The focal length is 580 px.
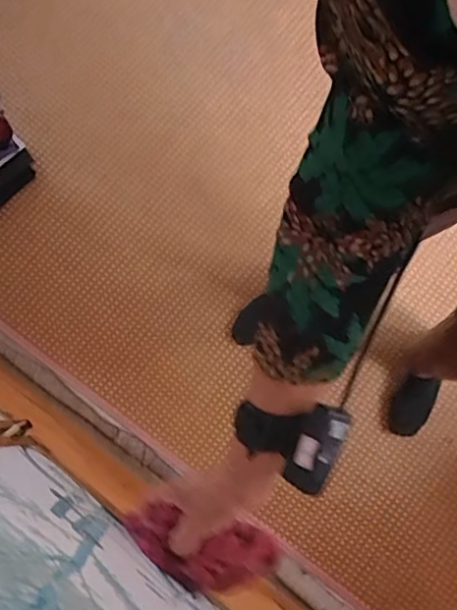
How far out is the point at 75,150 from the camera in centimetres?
135.9

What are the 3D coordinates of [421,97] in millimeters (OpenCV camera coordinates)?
(88, -96, 288)

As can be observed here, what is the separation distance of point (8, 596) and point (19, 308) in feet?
3.526

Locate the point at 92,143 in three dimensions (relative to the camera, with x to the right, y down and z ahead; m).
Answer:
(-0.318, -0.374, 1.368)

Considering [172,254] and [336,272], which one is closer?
[336,272]

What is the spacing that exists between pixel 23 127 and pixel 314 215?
112.3 cm

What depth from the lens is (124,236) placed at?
1341 millimetres

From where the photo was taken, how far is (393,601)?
1.195 metres

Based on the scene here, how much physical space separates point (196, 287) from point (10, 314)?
16.35 inches

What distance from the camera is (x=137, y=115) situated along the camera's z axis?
4.561 feet

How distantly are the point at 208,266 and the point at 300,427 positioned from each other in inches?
34.68

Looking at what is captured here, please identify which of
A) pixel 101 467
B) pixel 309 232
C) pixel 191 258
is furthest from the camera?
pixel 191 258

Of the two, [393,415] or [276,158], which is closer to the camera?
[393,415]

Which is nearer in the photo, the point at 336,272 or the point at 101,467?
the point at 336,272

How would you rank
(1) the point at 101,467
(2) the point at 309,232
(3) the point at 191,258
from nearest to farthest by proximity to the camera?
(2) the point at 309,232, (1) the point at 101,467, (3) the point at 191,258

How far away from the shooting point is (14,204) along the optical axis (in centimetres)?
129.7

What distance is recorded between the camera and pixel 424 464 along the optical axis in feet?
4.209

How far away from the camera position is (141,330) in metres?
1.284

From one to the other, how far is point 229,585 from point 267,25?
1.288m

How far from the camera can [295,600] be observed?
3.736 feet

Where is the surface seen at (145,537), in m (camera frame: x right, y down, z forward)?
(-0.081, 0.229, 0.556)

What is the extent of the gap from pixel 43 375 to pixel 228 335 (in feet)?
1.345

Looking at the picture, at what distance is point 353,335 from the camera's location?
463 mm
